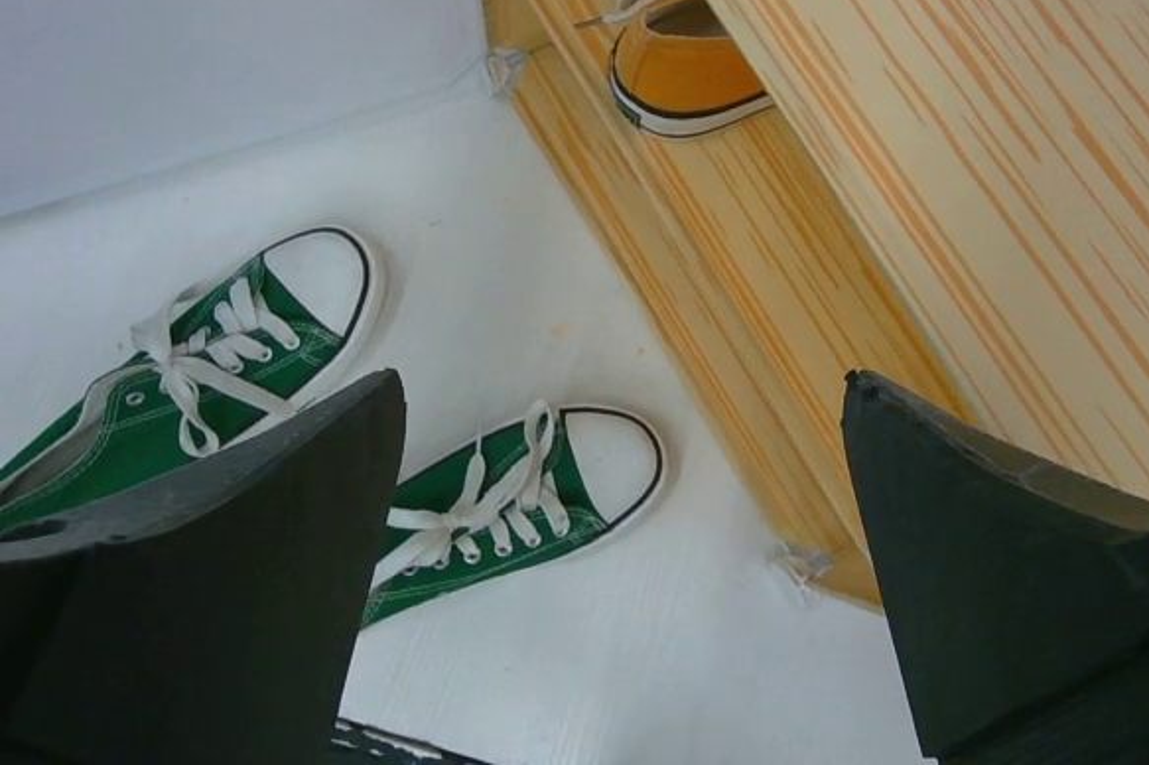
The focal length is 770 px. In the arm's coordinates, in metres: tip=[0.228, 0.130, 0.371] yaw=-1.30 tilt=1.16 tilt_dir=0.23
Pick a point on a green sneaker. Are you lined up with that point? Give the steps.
Green sneaker: at (540, 487)
Going straight down, the gripper lands at: (573, 464)
Gap right in the picture: about -0.019 m
Gap up in the picture: about -0.015 m
Picture right, in the arm's axes = (cos(yaw), sin(yaw)) = (cos(-1.30), sin(-1.30)) = (0.267, -0.964)
Picture up, in the arm's axes = (-sin(yaw), cos(yaw)) = (0.964, 0.267)
Move = gap right * picture right + gap up * picture up = -0.019 * (0.267, -0.964) + (-0.015) * (0.964, 0.267) = (-0.020, 0.014) m
Goal = tip + move = (0.228, 0.130) + (-0.020, 0.014) = (0.208, 0.144) m
Length of the move = sqrt((-0.020)^2 + 0.014^2) = 0.024 m
Lined up (within 0.02 m)? 0.024 >= 0.02, so no
